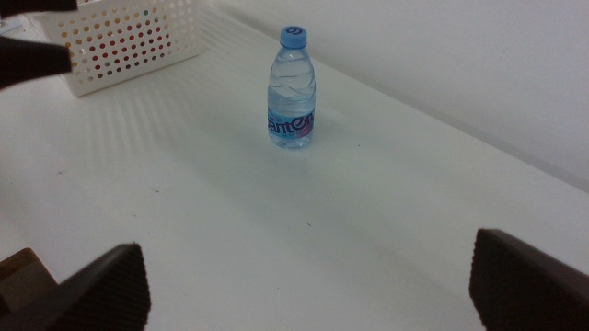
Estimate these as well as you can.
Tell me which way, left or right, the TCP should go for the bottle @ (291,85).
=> left
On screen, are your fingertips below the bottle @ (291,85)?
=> yes
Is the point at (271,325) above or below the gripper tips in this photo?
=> below
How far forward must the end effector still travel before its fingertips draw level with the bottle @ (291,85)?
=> approx. 419 millimetres
